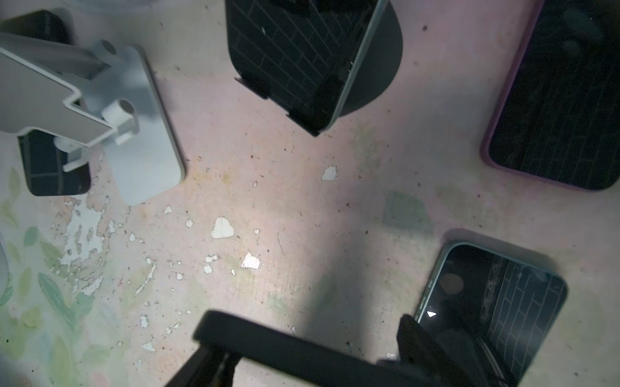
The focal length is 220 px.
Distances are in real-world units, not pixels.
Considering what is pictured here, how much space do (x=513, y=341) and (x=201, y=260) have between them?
239mm

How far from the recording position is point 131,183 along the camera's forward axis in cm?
18.6

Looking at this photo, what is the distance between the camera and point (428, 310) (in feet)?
0.501

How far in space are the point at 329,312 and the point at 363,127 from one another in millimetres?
134

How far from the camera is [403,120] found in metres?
0.148

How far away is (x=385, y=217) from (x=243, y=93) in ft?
0.453

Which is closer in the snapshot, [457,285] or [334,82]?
[334,82]

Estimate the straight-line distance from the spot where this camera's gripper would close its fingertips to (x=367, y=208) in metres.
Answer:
0.089

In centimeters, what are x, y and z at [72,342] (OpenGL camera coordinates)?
(-26.1, -14.0, -23.3)

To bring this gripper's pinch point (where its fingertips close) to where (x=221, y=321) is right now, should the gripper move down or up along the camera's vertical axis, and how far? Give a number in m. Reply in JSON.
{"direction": "up", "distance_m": 0.018}

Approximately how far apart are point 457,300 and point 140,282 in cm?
26.8

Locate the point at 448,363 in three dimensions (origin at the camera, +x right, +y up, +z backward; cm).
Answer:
(4.1, -4.7, -6.8)

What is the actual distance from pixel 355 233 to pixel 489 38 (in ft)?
0.467

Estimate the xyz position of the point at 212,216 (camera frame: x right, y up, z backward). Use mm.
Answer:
(-86, -12, -184)

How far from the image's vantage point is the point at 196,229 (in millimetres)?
189

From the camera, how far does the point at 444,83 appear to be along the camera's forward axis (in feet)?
0.463

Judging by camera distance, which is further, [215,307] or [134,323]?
[134,323]

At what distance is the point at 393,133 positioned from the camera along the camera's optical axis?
150mm

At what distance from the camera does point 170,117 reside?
182 mm

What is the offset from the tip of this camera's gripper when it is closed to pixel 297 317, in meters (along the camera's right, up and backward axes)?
(-0.013, -0.038, -0.084)

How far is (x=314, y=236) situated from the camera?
169 mm

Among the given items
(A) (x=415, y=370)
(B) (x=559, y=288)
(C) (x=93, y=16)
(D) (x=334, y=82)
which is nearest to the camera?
(A) (x=415, y=370)

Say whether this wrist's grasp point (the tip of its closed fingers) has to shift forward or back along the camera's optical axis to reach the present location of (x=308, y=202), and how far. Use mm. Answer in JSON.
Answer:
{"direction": "forward", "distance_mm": 73}

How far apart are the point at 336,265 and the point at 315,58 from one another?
0.128 m

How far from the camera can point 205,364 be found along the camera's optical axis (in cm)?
6.8

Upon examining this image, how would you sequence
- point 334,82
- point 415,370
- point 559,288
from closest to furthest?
point 415,370
point 334,82
point 559,288

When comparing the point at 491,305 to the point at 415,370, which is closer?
the point at 415,370
